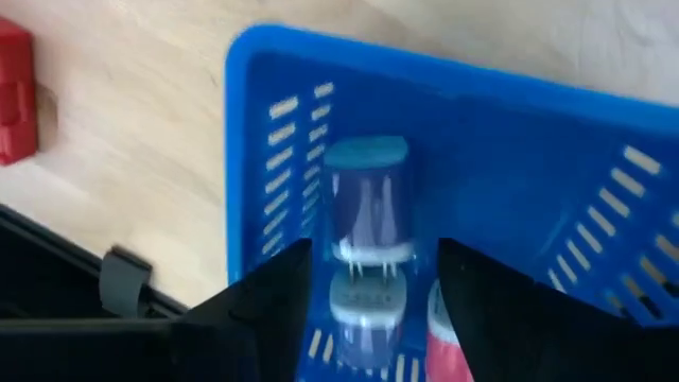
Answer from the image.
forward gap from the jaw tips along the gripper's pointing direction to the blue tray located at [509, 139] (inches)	0.8
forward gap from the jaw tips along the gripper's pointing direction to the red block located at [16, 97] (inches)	2.3
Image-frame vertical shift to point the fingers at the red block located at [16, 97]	up
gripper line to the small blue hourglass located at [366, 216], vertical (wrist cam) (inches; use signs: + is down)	-0.5
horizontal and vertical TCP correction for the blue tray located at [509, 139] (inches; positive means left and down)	[-1.9, -1.2]
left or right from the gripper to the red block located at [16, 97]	left
